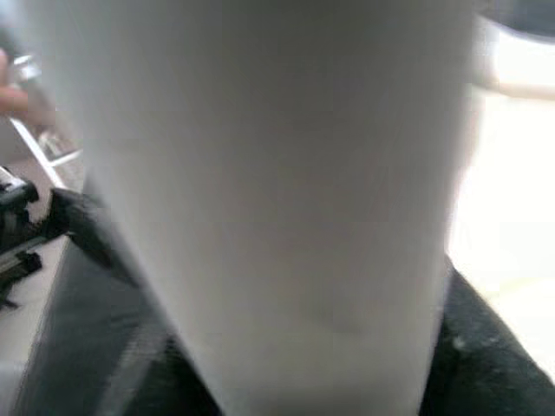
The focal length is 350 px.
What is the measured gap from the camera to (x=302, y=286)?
1.86 inches

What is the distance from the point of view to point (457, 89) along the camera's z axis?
0.113ft

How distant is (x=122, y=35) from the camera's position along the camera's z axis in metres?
0.029

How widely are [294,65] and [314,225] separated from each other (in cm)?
1.8

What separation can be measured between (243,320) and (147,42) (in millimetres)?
38

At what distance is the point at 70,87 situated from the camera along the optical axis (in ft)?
0.108

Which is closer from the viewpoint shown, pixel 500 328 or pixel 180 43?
pixel 180 43

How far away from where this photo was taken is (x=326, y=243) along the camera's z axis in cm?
4.3

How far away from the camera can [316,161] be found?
0.037m

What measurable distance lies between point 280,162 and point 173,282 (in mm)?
26

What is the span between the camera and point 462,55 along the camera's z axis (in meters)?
0.033

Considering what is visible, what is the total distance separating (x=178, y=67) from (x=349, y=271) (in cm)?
3.1

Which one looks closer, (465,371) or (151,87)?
(151,87)

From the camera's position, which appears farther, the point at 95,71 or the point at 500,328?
the point at 500,328

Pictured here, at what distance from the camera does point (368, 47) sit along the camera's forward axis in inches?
1.22

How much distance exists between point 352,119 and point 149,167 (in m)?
0.021

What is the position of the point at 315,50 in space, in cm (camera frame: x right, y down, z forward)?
(0.3, -1.4, 3.1)

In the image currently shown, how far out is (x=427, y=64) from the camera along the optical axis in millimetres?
32

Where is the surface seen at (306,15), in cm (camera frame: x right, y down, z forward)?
(0.2, -1.6, 2.9)

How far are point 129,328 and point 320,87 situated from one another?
0.062 meters

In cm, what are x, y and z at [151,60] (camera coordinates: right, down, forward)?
(-1.1, -1.2, 3.0)
